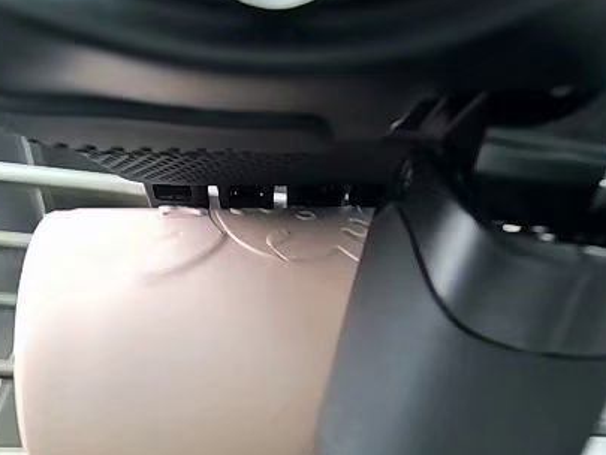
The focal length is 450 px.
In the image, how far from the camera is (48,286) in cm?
8.3

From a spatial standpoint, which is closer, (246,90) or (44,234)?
(246,90)

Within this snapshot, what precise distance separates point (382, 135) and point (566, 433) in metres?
0.048

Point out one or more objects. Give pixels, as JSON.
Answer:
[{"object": "cup", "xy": [168, 353]}]

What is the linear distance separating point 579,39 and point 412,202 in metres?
0.024

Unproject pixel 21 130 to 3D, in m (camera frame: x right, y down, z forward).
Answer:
(-0.037, -0.013, 0.059)

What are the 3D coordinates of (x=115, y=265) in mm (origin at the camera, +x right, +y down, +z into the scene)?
(-36, 7, 85)

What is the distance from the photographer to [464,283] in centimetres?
5.5

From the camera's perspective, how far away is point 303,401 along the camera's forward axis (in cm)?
8.1

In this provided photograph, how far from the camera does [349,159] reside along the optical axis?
0.074 meters

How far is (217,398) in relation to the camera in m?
0.080

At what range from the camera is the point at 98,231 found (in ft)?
0.297

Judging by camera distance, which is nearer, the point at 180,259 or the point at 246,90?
the point at 246,90

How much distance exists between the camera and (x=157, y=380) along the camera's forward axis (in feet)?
0.261

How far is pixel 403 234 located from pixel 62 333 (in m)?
0.063

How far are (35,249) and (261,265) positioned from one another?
0.150ft

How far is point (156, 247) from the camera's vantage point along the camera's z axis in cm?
8.8
